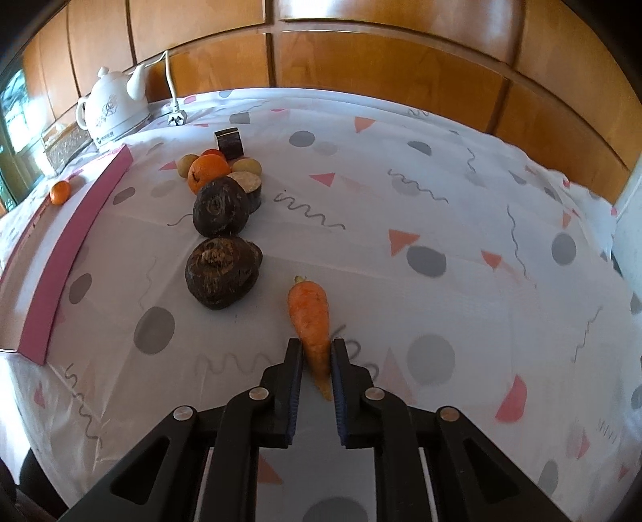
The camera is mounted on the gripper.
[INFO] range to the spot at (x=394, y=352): 126 mm
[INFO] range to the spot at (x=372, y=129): 238 mm
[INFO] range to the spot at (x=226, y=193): 151 mm
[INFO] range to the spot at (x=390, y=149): 239 mm
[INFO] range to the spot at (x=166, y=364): 115 mm
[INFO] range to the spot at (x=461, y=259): 163 mm
